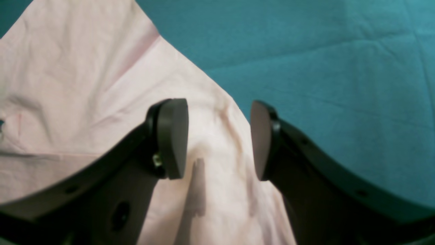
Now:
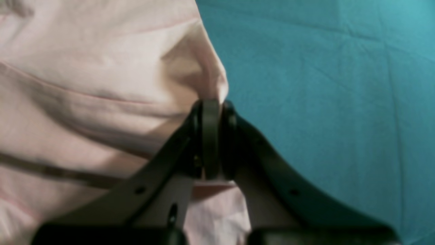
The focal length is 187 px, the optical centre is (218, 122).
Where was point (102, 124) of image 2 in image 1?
hidden
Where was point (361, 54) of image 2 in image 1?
[384, 60]
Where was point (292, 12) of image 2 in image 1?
[285, 37]
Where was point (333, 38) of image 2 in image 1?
[342, 52]
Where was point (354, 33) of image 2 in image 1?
[371, 34]
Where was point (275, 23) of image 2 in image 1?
[267, 60]
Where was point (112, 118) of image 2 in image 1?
hidden
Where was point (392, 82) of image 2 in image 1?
[433, 84]
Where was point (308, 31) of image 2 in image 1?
[308, 54]
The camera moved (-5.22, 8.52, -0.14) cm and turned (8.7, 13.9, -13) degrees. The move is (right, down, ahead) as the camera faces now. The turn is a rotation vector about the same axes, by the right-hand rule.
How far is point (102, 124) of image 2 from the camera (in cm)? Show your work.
In image 1: hidden, so can't triangulate
Depth ≈ 12.6 cm
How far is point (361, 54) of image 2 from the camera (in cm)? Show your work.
In image 1: (384, 60)
Lens distortion: small
With the camera's turn undone = (384, 60) rotated by (-8.7, -13.9, 13) degrees = (319, 124)
Parallax in y = 124 − 54 = 70 px
Pixels from centre = 124 − 122 = 2 px
Depth = (focal length × move down − pixels from centre × move ahead) ÷ parallax = (187 × 8.52 − 2 × (-0.14)) ÷ 70 = (1593.24 − (-0.28)) ÷ 70 = 1593.52 ÷ 70 = 22.8 cm
